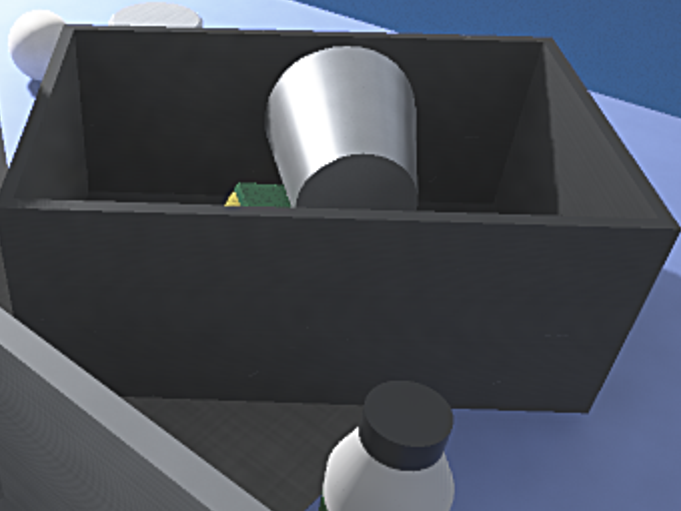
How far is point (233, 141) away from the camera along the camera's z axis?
555 millimetres

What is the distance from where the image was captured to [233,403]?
1.409 ft

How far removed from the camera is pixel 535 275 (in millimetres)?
397

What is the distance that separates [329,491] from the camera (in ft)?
0.978

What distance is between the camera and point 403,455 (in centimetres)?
27.4

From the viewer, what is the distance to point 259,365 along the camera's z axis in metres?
0.417

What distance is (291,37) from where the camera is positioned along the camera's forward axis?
1.696 ft

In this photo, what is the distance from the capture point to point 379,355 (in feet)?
1.377

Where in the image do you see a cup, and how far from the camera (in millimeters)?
(345, 133), 430 millimeters
